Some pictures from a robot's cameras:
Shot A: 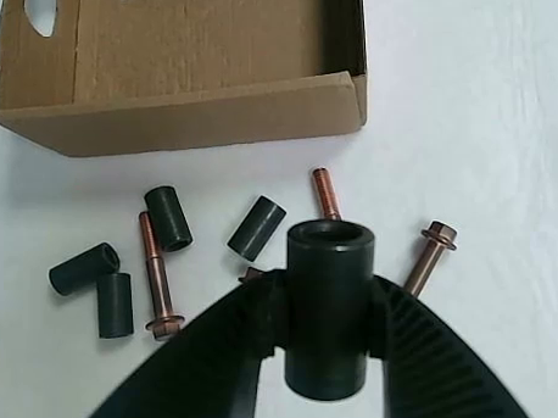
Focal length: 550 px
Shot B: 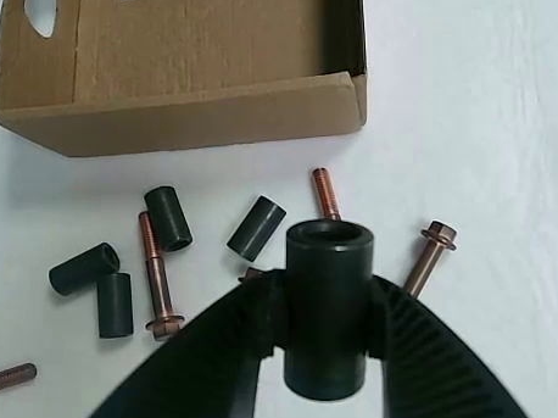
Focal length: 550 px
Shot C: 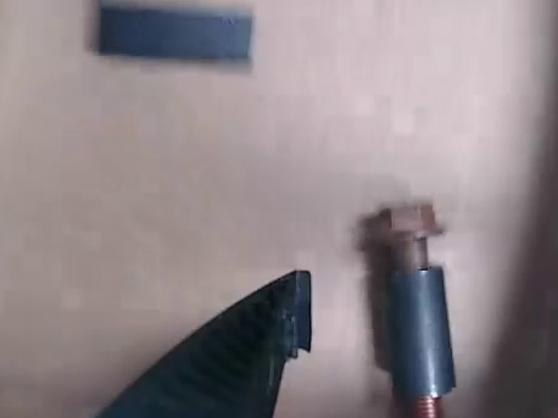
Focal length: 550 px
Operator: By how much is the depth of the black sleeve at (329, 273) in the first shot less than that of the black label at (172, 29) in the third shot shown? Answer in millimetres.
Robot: 47 mm
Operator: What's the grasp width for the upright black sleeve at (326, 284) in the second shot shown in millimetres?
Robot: 20 mm
